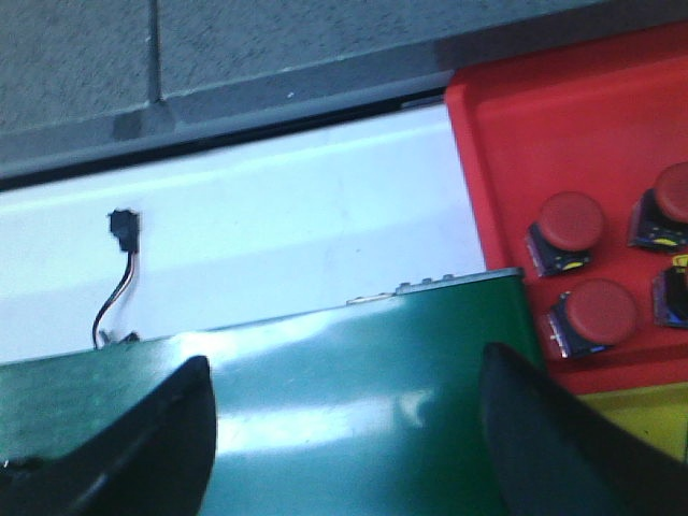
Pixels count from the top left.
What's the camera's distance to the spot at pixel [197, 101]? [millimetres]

Close to 392 mm.

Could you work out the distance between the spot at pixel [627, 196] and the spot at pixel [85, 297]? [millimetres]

It comes to 440 mm.

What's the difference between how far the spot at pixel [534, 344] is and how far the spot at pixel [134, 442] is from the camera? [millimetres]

Roughly 234 mm.

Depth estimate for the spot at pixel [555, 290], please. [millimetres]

Looks like 380 mm.

